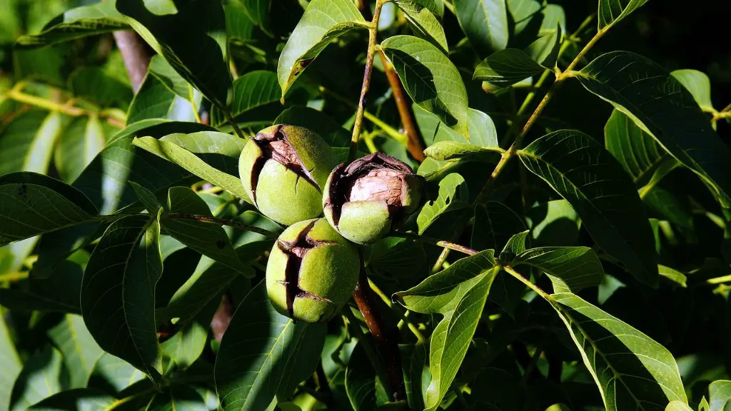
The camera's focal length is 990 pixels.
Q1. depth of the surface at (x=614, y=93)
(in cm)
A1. Roughly 50.7 cm

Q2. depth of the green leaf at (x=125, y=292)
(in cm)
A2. Roughly 50.1 cm

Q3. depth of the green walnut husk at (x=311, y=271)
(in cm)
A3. Roughly 46.1 cm

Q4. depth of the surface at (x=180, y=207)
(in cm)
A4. Roughly 50.4 cm

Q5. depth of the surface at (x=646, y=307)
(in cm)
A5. Roughly 61.8 cm

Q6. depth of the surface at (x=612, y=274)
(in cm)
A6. Roughly 64.0 cm

